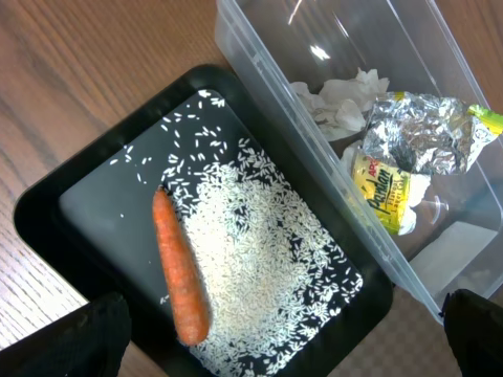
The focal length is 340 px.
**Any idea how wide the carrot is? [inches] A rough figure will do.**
1

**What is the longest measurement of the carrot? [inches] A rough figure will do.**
5

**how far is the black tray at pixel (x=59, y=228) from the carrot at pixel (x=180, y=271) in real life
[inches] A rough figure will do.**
4

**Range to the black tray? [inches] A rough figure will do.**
10

